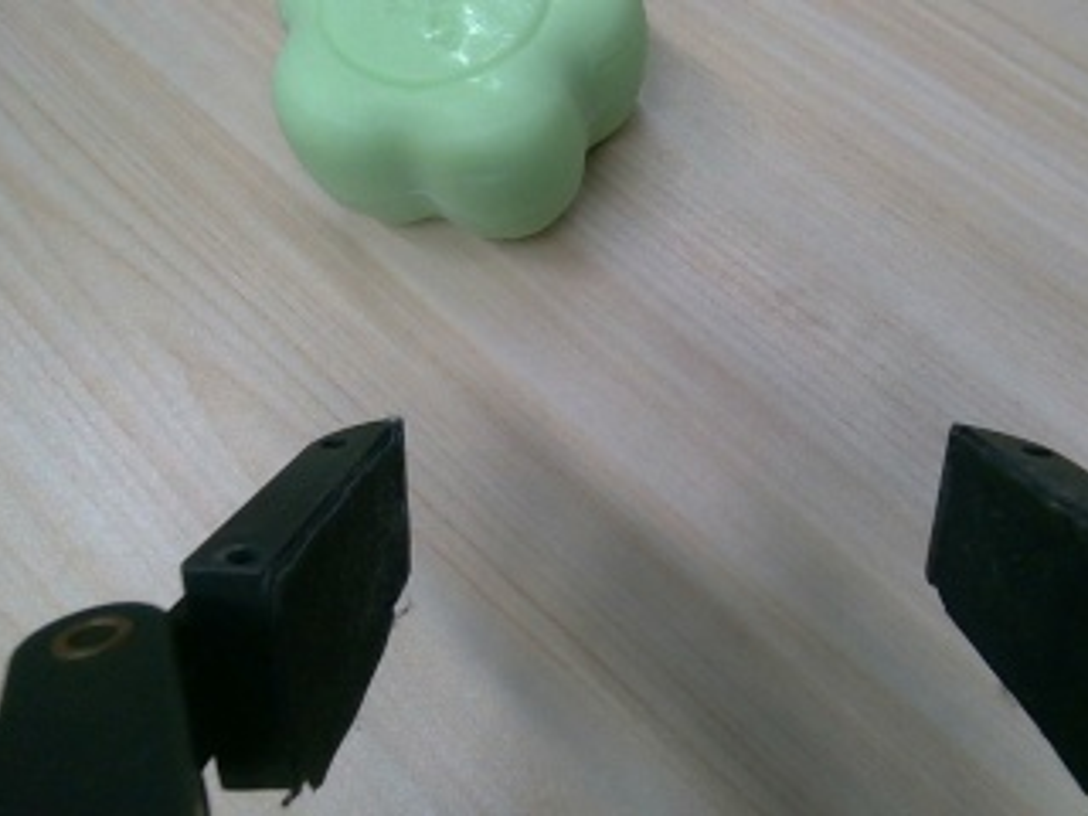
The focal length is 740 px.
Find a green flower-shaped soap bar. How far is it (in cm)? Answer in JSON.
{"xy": [450, 96], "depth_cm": 11.4}
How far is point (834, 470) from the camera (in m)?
0.136
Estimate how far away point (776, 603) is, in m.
0.131
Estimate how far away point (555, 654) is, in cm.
13.1
